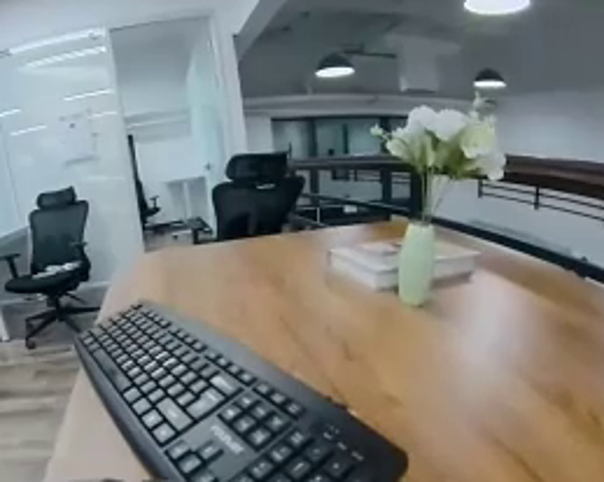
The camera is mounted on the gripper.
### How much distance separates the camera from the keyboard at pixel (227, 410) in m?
0.29

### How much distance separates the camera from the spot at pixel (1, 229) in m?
2.35

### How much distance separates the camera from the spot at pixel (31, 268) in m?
2.03

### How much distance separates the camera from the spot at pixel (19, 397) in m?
1.28

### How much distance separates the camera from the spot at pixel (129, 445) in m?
0.26

